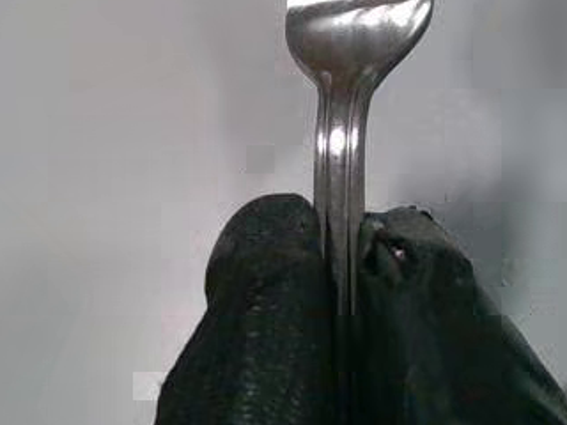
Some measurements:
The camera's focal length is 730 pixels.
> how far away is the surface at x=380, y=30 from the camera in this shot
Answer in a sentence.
The surface at x=380, y=30 lies at roughly 11.1 cm from the camera.
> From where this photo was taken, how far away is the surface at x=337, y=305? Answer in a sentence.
Along the camera's viewing axis, the surface at x=337, y=305 is 9.0 cm out.
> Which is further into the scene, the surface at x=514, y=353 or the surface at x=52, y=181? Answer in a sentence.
Given the surface at x=514, y=353 and the surface at x=52, y=181, the farther one from the lens is the surface at x=52, y=181.
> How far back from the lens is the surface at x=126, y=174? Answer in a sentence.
The surface at x=126, y=174 sits 19.2 cm from the camera.
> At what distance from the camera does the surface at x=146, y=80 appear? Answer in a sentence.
The image puts the surface at x=146, y=80 at a depth of 21.0 cm.
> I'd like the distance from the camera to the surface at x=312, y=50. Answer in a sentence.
Measured from the camera, the surface at x=312, y=50 is 11.4 cm away.
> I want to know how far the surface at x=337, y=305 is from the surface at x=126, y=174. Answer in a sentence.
distance from the surface at x=337, y=305 to the surface at x=126, y=174 is roughly 11.4 cm
